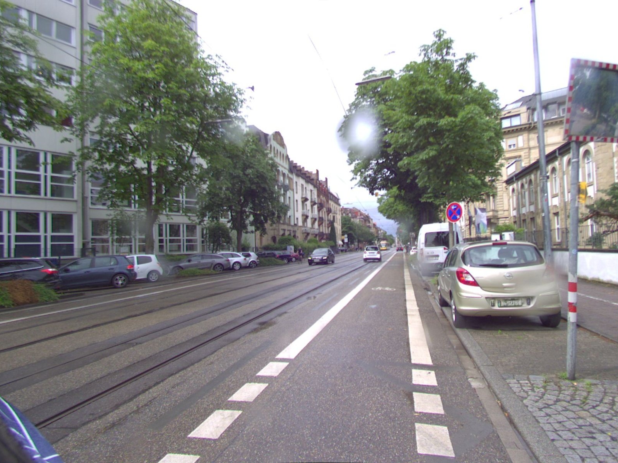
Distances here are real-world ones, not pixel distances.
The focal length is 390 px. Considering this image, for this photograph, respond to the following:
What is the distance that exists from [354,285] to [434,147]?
545cm

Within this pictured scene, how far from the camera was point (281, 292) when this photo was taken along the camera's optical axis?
504 inches

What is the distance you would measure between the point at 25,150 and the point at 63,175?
244cm

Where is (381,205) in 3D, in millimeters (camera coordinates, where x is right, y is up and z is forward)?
(12474, 4355, 65528)

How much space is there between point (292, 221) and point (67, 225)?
156ft

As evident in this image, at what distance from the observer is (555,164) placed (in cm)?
2956

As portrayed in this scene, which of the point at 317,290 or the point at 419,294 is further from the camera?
the point at 317,290

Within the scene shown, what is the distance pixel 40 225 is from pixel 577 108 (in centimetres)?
2853

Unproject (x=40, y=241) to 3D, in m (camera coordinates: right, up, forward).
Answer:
(-16.49, -0.60, 24.51)

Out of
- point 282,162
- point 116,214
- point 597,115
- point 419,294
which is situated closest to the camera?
point 597,115

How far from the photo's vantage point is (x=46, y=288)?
13.5 m

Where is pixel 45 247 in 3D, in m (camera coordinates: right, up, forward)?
(-16.36, -0.99, 24.76)

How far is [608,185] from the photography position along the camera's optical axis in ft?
59.2

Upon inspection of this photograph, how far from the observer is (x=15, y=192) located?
2380 cm

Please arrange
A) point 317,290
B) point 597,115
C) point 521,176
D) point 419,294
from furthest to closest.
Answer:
point 521,176
point 317,290
point 419,294
point 597,115

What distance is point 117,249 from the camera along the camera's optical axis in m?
32.1

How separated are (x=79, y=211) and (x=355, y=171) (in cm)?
2213

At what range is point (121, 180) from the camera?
23165mm

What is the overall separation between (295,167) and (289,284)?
62.0 m

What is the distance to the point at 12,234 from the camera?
927 inches

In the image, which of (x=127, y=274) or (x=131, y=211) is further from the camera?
(x=131, y=211)

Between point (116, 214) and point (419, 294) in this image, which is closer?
point (419, 294)

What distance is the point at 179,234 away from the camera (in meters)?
41.8
